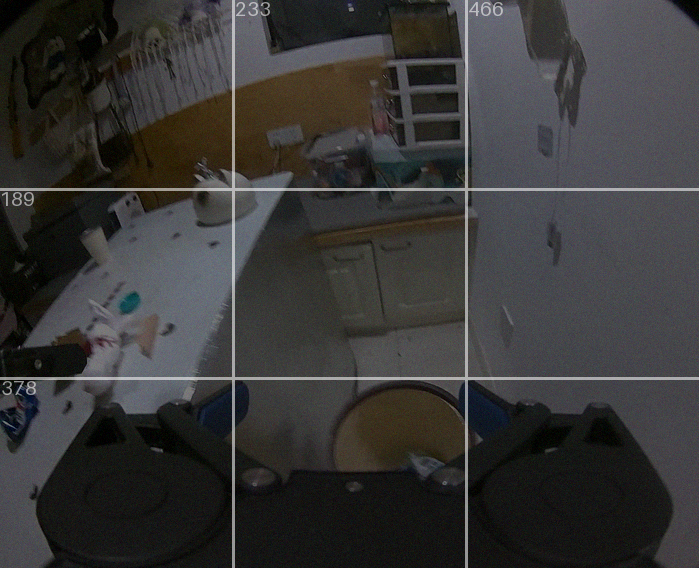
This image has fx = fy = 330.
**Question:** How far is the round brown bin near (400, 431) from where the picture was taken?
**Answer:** approx. 65.2 cm

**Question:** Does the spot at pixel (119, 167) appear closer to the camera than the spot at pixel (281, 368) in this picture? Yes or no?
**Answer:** no

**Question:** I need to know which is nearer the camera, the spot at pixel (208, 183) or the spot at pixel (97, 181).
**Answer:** the spot at pixel (208, 183)

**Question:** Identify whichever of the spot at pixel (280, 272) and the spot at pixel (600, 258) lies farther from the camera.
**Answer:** the spot at pixel (280, 272)

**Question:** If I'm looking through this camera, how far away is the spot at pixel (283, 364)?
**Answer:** approx. 61.3 cm

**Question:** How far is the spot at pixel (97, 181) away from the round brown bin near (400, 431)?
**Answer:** approx. 201.9 cm

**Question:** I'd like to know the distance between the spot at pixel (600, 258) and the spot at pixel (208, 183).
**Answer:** approx. 79.1 cm

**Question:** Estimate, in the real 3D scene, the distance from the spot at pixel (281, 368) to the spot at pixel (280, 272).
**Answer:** approx. 20.7 cm

